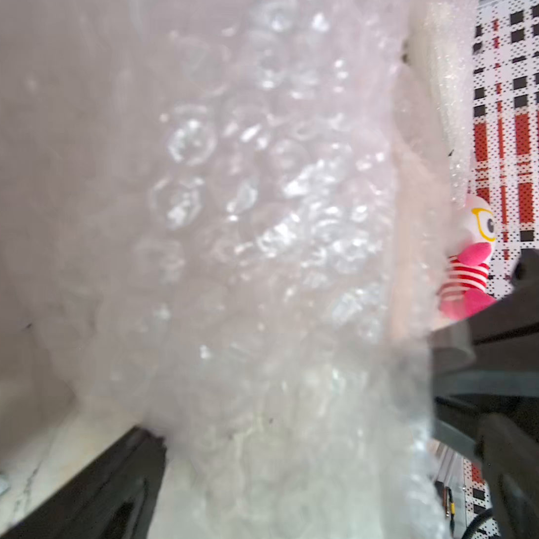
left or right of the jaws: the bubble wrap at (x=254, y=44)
Should be left.
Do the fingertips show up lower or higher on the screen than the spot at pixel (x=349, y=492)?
The fingertips are higher in the shot.
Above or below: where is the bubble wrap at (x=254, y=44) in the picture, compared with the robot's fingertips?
In the picture, the bubble wrap at (x=254, y=44) is above the robot's fingertips.
